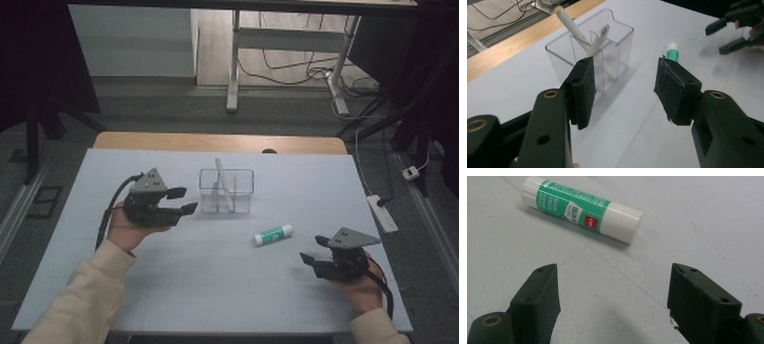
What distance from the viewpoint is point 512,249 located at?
157mm

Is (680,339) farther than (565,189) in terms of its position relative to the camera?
No

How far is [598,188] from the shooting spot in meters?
0.21

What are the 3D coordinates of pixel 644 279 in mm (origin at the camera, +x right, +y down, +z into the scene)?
(20, 14, 159)

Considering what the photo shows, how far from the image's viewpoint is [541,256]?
157 millimetres

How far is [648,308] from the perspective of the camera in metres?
0.14

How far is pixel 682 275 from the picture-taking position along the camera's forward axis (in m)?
0.09

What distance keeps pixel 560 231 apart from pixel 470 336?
0.420ft

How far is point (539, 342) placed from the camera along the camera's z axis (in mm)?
68

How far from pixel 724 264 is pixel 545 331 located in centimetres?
15.2

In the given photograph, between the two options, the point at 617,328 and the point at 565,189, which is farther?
the point at 565,189

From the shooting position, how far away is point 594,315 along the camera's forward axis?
13.7 cm

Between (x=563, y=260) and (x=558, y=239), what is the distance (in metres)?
0.02

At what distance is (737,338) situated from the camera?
6.8 cm

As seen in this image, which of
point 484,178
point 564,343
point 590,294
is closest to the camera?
point 564,343

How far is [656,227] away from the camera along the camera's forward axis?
19.2 cm

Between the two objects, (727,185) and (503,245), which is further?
(727,185)

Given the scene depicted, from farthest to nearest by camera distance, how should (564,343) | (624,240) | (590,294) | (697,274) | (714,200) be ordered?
1. (714,200)
2. (624,240)
3. (590,294)
4. (564,343)
5. (697,274)

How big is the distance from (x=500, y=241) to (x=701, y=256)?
15.8 cm

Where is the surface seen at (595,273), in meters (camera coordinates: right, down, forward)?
(-0.015, 0.010, 0.156)

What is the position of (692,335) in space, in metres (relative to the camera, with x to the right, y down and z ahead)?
(0.028, 0.028, 0.082)

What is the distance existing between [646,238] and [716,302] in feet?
0.38

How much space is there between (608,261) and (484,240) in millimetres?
97
